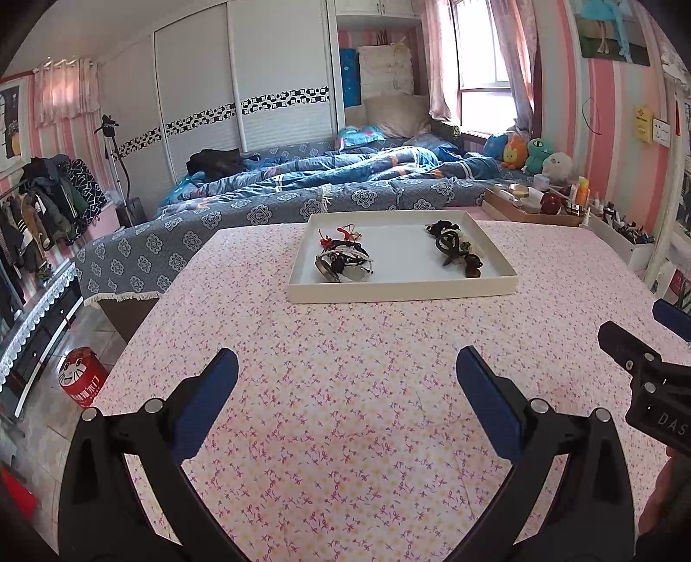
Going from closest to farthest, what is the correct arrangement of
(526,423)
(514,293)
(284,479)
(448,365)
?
(526,423) → (284,479) → (448,365) → (514,293)

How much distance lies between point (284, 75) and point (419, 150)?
171.9 centimetres

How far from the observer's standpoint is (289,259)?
465 mm

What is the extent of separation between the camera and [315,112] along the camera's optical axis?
2298 millimetres

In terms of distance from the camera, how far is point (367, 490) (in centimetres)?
16.6

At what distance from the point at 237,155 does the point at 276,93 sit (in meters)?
0.766

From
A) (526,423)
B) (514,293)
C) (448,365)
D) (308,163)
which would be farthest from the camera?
(308,163)

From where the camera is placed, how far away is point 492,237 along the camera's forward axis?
49.0 centimetres

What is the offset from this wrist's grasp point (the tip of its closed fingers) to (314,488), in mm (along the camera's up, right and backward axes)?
(-142, -26, -39)

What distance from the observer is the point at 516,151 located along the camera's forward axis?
1.122 meters

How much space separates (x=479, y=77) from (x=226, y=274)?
7.747ft

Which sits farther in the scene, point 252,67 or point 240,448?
point 252,67

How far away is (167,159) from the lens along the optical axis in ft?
7.677

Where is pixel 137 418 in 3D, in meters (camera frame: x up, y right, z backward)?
(-0.044, -0.064, -0.054)

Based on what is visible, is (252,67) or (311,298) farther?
(252,67)

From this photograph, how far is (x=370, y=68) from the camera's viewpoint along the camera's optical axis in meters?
2.125

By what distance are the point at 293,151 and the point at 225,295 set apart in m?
2.252

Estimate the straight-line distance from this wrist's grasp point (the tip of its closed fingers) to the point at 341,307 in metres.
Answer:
0.227

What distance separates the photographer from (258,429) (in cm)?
21.7

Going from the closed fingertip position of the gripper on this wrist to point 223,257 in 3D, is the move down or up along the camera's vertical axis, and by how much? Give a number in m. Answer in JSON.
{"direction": "up", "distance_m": 0.072}

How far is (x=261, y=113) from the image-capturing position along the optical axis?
2.243m

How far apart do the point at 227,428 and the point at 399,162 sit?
4.920 ft

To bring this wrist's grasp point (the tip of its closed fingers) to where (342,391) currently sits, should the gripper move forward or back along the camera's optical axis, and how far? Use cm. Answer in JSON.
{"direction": "forward", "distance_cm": 12.2}

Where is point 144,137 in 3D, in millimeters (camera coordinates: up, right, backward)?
(1597, -2332, -2120)

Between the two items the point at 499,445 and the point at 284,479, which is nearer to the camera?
the point at 499,445

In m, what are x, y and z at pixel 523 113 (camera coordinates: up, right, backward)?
(0.885, 0.976, -1.016)

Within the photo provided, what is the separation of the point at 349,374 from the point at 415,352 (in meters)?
0.079
